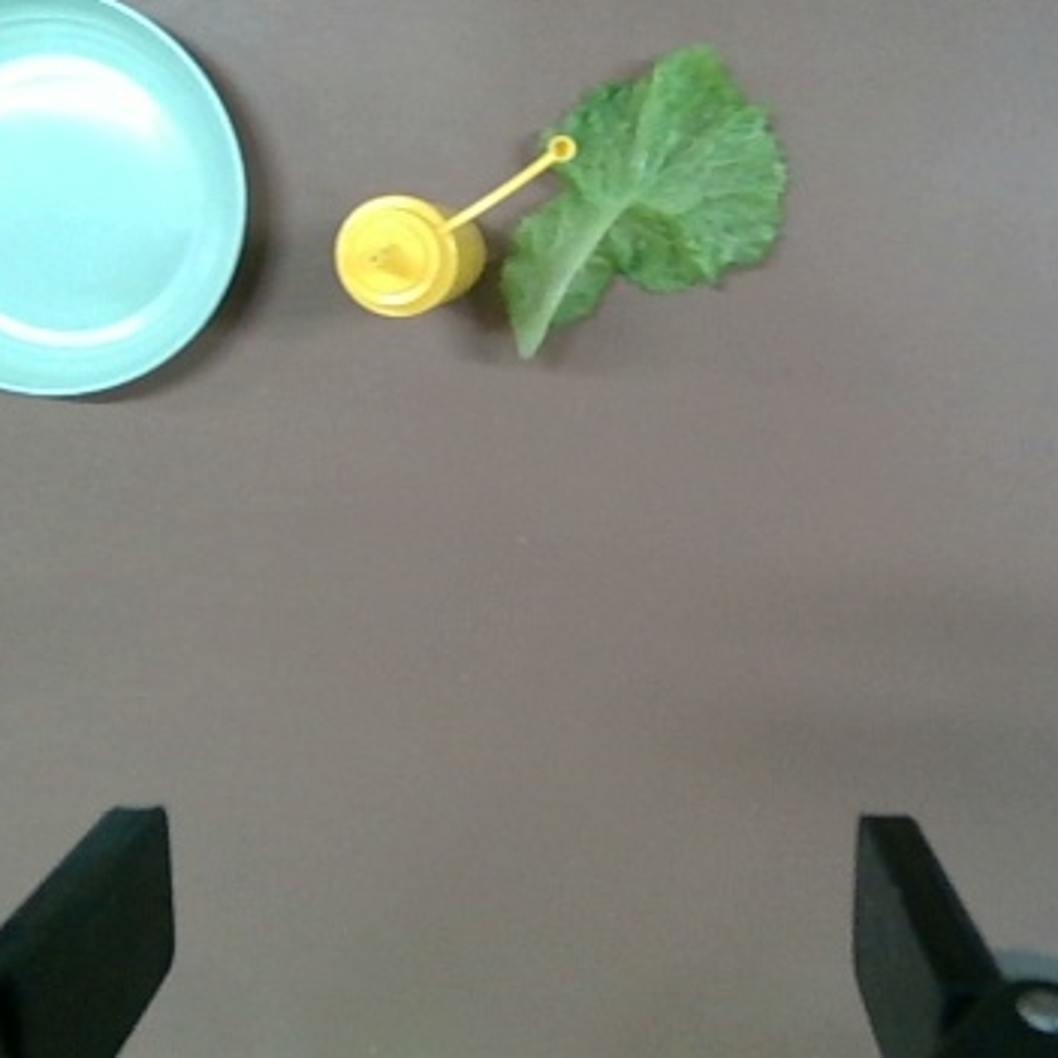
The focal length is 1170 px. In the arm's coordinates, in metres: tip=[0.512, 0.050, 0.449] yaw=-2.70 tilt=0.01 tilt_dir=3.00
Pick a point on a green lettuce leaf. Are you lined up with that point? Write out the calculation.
Green lettuce leaf: at (664, 203)
Spot straight below the gripper: (565, 427)
Offset right in the picture ≈ 0.051 m
Offset up in the picture ≈ 0.114 m
Picture right, in the arm's axes = (cos(yaw), sin(yaw)) = (cos(-2.70), sin(-2.70)) = (-0.904, -0.427)
Picture up, in the arm's axes = (-sin(yaw), cos(yaw)) = (0.427, -0.904)
Move = offset right × picture right + offset up × picture up = 0.051 × (-0.904, -0.427) + 0.114 × (0.427, -0.904) = (0.003, -0.125) m
Target = tip + move = (0.512, 0.050) + (0.003, -0.125) = (0.515, -0.075) m
Distance to move = √(0.003² + (-0.125)²) = 0.125 m
Lined up (within 0.02 m)? 0.125 ≥ 0.02, so no
